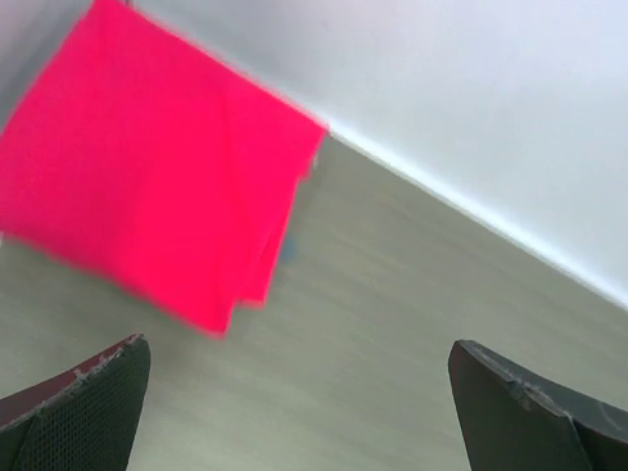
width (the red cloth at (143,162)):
23.3 cm
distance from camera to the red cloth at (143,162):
40.6 cm
